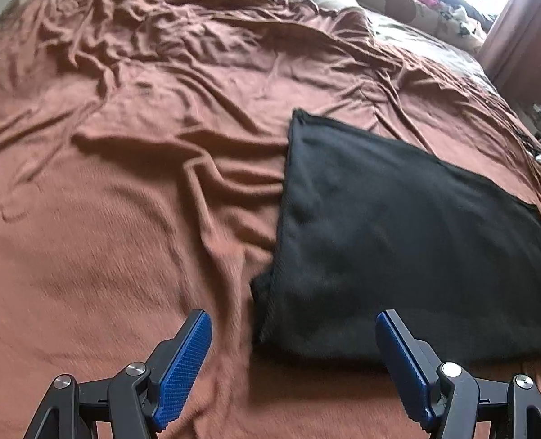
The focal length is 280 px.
Looking at this photo, what's the depth of pixel <473, 186>? (in inches) Digits only. Answer: 13.2
What's the spatial distance between pixel <473, 186> and pixel <411, 171>? (in inches) Digits only. Answer: 5.1
Please compare pixel <345, 297> and pixel <411, 171> and say which is nearer to the camera. Answer: pixel <345, 297>
Depth of pixel <79, 136> from the viewer? (in inches) Digits only. Answer: 10.0
How far is pixel <90, 193> from where the picture was taken? (in inches) Digits only. Answer: 8.5
distance camera pixel <294, 8>
(in inches) Digits only. Answer: 23.4
